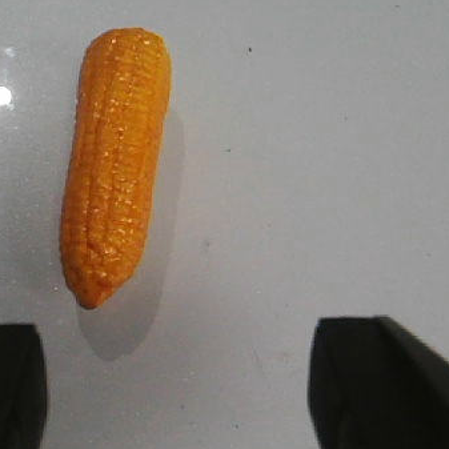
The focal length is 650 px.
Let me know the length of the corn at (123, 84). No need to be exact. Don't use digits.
Thirteen centimetres
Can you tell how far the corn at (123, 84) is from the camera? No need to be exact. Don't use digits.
Thirty centimetres
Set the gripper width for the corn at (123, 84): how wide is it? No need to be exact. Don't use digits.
Four centimetres
